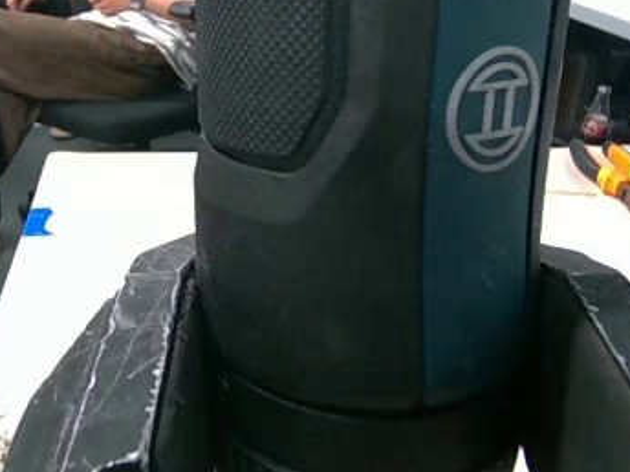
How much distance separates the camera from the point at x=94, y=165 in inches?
24in
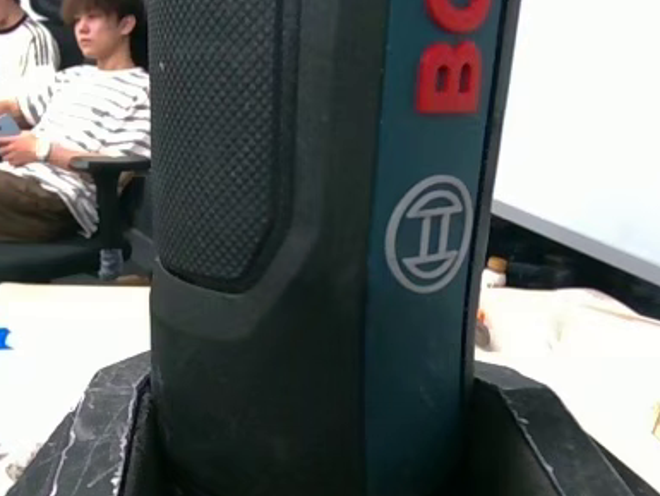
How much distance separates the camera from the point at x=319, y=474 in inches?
3in
